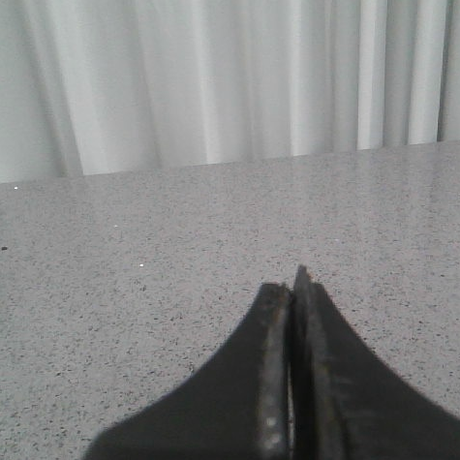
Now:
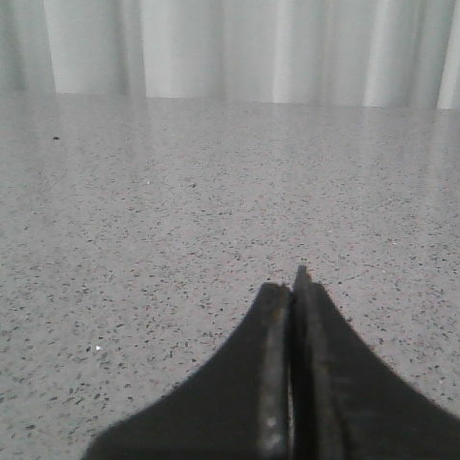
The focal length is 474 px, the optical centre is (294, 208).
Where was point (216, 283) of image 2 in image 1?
hidden
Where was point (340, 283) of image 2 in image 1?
hidden
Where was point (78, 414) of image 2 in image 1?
out of view
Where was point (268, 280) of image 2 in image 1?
hidden
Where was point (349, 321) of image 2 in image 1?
hidden
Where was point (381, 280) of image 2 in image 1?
hidden
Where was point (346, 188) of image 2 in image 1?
[280, 267]
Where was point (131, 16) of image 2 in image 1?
[58, 102]
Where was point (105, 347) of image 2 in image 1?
out of view
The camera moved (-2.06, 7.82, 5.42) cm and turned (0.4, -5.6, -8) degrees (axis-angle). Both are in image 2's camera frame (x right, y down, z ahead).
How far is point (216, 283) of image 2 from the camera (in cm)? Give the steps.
In image 1: hidden, so can't triangulate
Estimated depth ≈ 26.7 cm
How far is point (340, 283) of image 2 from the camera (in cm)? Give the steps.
In image 1: hidden, so can't triangulate
Estimated depth ≈ 27.2 cm
